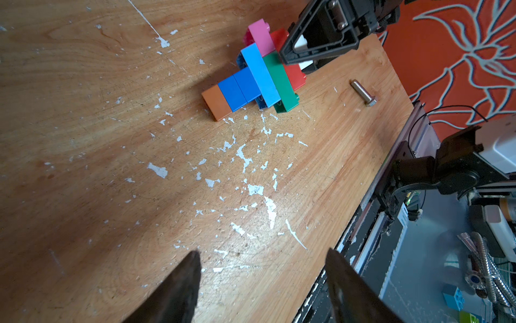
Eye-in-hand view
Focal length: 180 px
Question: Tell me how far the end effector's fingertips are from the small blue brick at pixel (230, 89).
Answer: Approx. 0.173 m

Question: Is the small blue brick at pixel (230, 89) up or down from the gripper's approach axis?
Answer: Up

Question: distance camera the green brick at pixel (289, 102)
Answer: Approx. 0.233 m

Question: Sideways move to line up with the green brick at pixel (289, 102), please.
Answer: Right by 0.037 m

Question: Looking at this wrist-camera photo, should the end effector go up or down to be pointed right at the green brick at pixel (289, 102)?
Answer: Up

